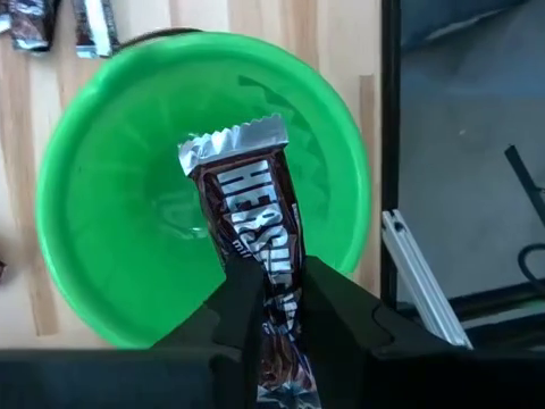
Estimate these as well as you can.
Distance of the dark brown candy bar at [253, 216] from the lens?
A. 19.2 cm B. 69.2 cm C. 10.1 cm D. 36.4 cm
C.
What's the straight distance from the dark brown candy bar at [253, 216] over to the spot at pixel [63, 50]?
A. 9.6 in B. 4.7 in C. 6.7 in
A.
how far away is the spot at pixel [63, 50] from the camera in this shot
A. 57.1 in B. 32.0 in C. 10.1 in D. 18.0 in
C.
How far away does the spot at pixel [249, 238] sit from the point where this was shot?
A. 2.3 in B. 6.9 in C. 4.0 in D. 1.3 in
C.
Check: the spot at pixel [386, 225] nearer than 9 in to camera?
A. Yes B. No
B.
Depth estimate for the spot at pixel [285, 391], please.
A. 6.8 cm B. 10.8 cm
B.
